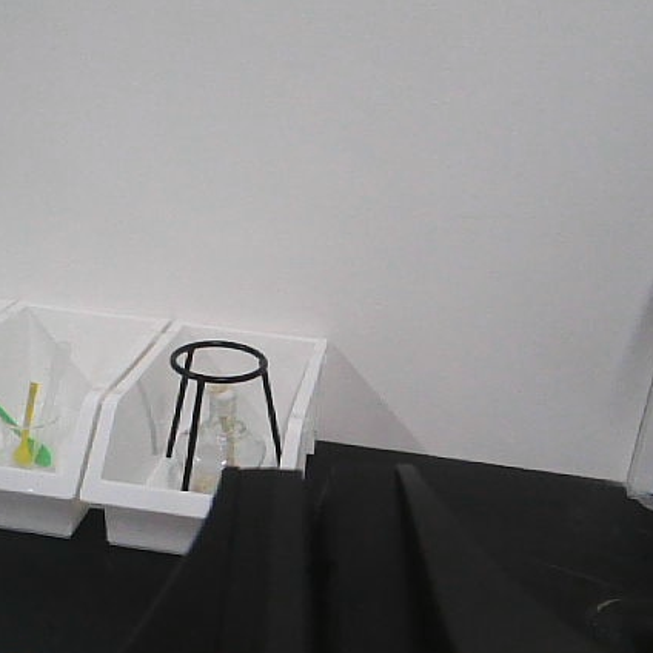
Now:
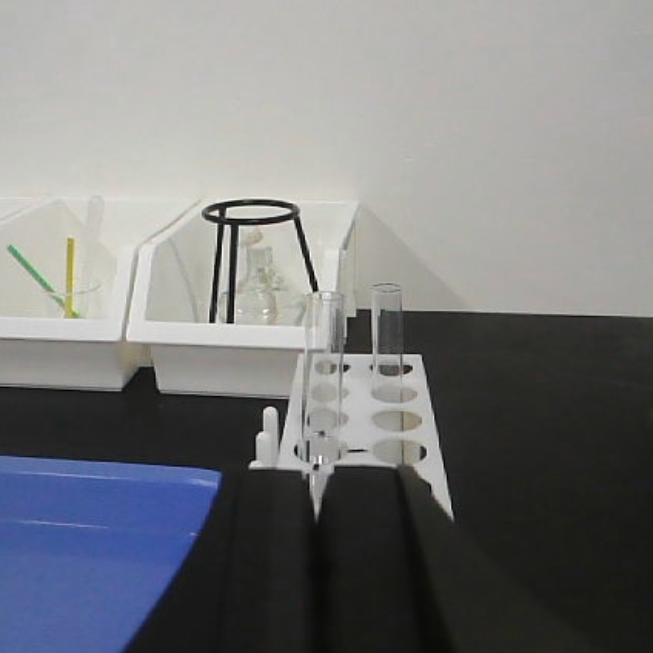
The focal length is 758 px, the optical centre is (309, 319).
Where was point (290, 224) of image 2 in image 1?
[257, 380]
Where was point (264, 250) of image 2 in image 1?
[228, 400]
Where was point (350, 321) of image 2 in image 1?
[309, 458]
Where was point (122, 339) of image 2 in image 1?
[75, 498]
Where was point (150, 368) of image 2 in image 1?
[101, 513]
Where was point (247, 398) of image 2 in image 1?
hidden
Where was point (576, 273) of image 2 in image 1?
[531, 429]
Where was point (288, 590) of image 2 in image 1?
on the gripper
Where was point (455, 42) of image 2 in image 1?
[433, 205]
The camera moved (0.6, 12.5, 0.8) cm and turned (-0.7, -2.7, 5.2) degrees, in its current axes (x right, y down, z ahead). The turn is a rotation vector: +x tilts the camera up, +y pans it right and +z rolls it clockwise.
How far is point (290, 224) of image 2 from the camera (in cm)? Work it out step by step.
Match in image 1: (257, 380)
Lens distortion: small
With the camera's turn undone = (257, 380) rotated by (0.7, 2.7, -5.2) degrees = (298, 373)
Shift in y = 373 − 224 = 149 px
Pixels from centre = 373 − 319 = 54 px
Depth = (focal length × move down − pixels from centre × move ahead) / shift = (758 × 12.5 − 54 × 0.8) / 149 = (9475 − 43.2) / 149 = 9431.8 / 149 = 63.3 cm
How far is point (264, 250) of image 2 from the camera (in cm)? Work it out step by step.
Match in image 1: (228, 400)
Lens distortion: small
With the camera's turn undone = (228, 400) rotated by (0.7, 2.7, -5.2) degrees = (271, 396)
Shift in y = 396 − 250 = 146 px
Pixels from centre = 396 − 319 = 77 px
Depth = (focal length × move down − pixels from centre × move ahead) / shift = (758 × 12.5 − 77 × 0.8) / 146 = (9475 − 61.6) / 146 = 9413.4 / 146 = 64.5 cm
